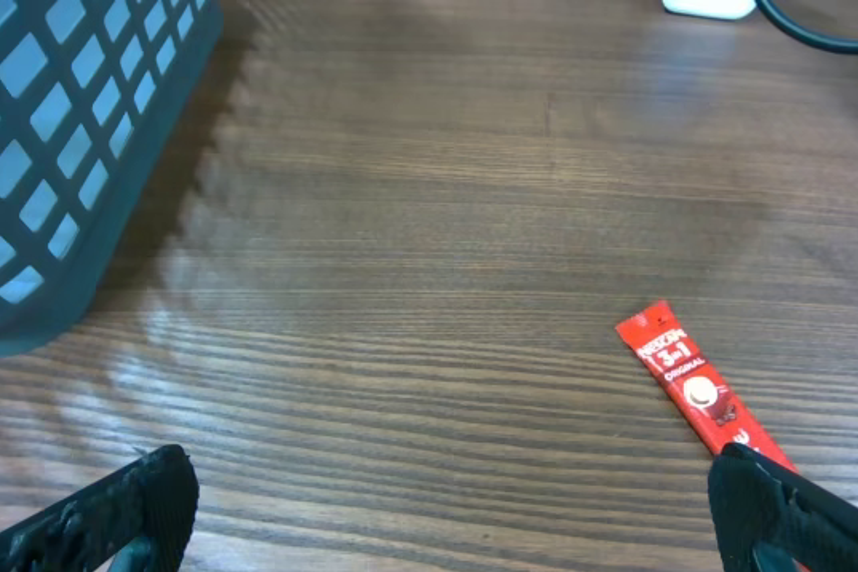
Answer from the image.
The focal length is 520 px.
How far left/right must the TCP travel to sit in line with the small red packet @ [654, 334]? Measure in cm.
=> Around 11.1 centimetres right.
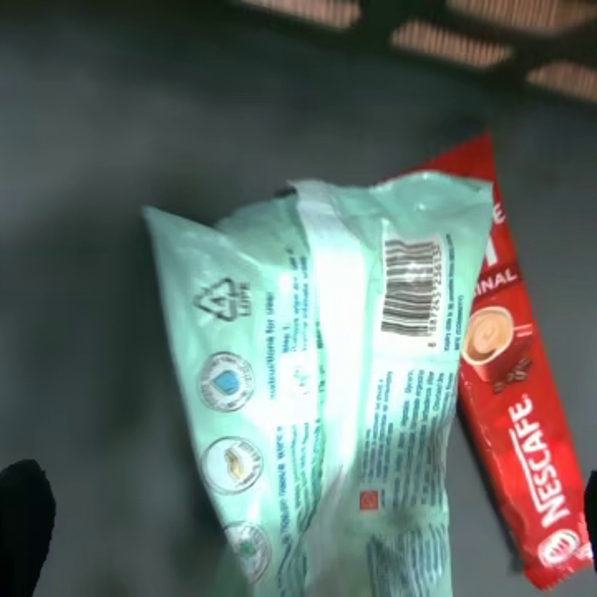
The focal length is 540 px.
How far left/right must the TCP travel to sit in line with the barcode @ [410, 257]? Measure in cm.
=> Around 2.1 centimetres right.
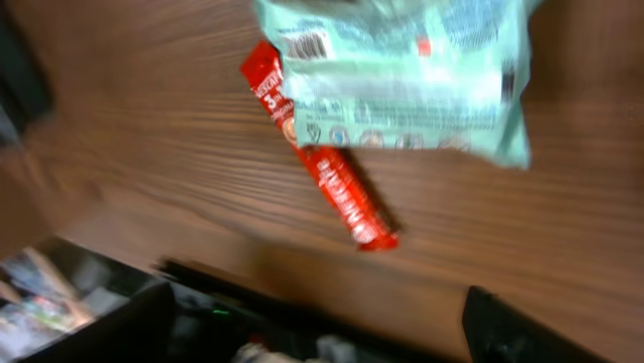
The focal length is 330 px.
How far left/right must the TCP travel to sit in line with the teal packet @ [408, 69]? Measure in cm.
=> Around 3.6 centimetres right.
